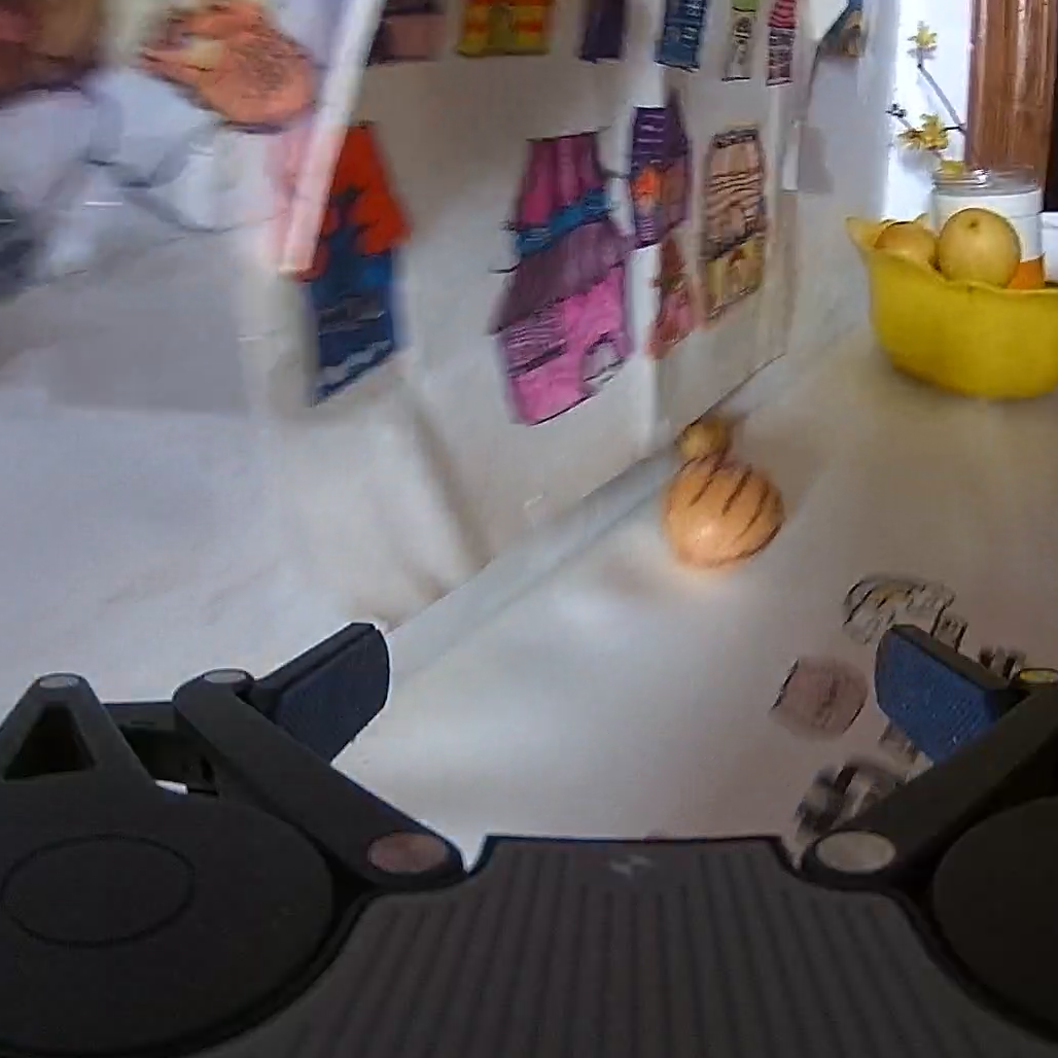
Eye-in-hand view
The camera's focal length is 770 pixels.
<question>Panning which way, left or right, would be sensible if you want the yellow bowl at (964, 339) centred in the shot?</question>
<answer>right</answer>
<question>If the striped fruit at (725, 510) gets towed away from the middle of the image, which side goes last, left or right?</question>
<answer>left</answer>
